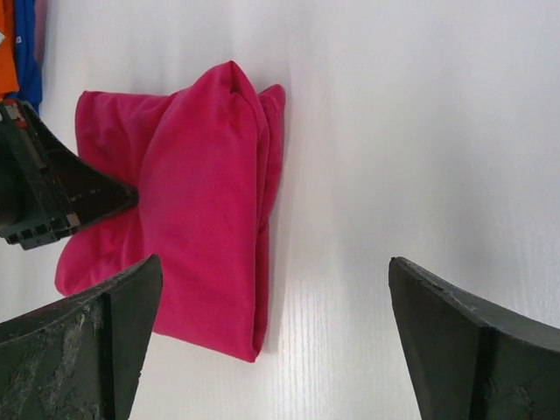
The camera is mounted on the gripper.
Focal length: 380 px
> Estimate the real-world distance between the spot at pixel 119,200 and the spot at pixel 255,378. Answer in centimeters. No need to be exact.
18 centimetres
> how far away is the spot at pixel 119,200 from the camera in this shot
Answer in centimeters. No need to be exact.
31 centimetres
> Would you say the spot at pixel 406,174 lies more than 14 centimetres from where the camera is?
yes
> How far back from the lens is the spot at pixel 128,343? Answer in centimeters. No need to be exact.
11 centimetres
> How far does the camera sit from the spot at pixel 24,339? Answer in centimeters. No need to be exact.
7 centimetres
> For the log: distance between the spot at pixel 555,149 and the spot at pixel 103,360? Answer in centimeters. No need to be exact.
22 centimetres
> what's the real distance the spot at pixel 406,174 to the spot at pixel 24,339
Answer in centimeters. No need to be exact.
20 centimetres
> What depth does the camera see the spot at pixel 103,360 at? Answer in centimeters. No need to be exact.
10 centimetres
